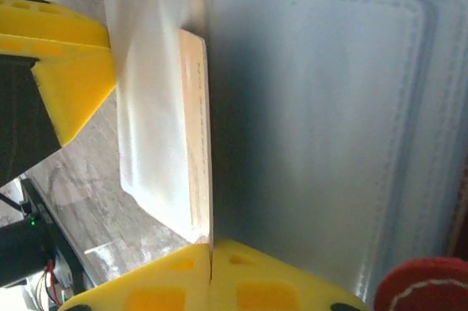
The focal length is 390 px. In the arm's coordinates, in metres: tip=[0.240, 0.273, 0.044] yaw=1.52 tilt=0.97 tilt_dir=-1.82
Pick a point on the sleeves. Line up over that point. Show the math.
Sleeves: at (325, 105)
Where the gripper would land: (270, 233)
Gap right in the picture ~ 0.015 m
Gap up in the picture ~ 0.038 m
Picture right, in the arm's axes = (cos(yaw), sin(yaw)) = (cos(1.52), sin(1.52)) = (0.051, 0.999)
Picture up, in the arm's axes = (-sin(yaw), cos(yaw)) = (-0.999, 0.051)
Move = gap right * picture right + gap up * picture up = 0.015 * (0.051, 0.999) + 0.038 * (-0.999, 0.051) = (-0.037, 0.017) m
Target = tip + move = (0.240, 0.273) + (-0.037, 0.017) = (0.203, 0.290) m
Length of the move = sqrt((-0.037)**2 + 0.017**2) = 0.041 m
Lined up already (within 0.02 m)? 0.041 >= 0.02, so no
